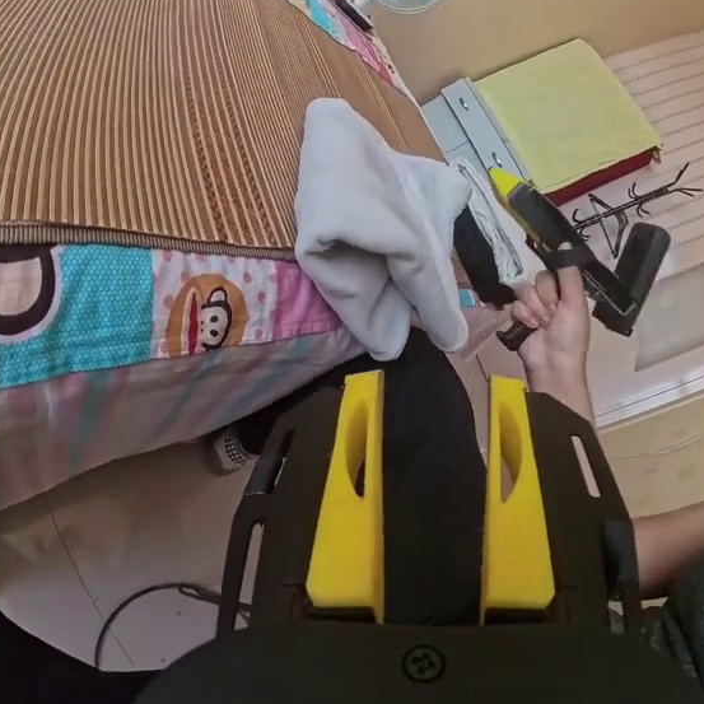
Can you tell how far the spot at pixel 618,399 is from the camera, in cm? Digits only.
253.1
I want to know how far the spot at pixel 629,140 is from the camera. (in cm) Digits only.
189.1
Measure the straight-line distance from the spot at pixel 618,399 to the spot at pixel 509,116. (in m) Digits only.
2.580
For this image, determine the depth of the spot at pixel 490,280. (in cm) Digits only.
98.2
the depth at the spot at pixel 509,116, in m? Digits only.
2.290
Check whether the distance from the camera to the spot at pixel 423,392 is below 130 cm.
yes
